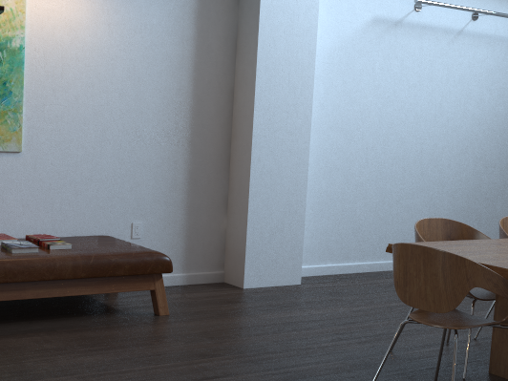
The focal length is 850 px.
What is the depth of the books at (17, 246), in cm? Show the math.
Opposite edges: (0, 246), (38, 246)
Physical span: about 24.4 cm
Span in the image = 38 - 0 = 38 px
Distance = focal length * physical span / span in the image = 850 * 24.4 / 38 = 545.8 cm
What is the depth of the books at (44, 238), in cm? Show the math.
Opposite edges: (26, 240), (60, 238)
Physical span: about 23.6 cm
Span in the image = sqrt((60 - 26)^2 + (240 - 238)^2) = 34 px
Distance = focal length * physical span / span in the image = 850 * 23.6 / 34 = 590.0 cm
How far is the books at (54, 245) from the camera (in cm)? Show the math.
Opposite edges: (40, 247), (72, 245)
Physical span: about 21.7 cm
Span in the image = sqrt((72 - 40)^2 + (247 - 245)^2) = 32 px
Distance = focal length * physical span / span in the image = 850 * 21.7 / 32 = 576.4 cm
